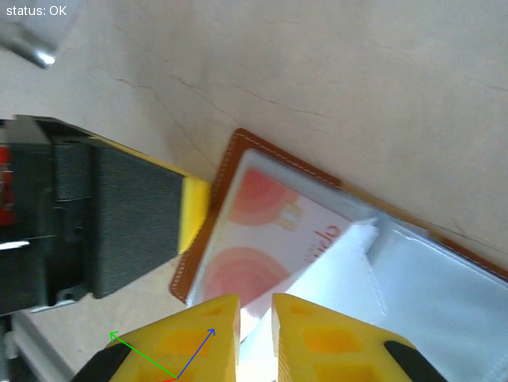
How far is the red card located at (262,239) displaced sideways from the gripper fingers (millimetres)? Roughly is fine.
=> Right by 4 millimeters
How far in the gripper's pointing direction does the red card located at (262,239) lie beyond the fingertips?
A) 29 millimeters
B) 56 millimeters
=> B
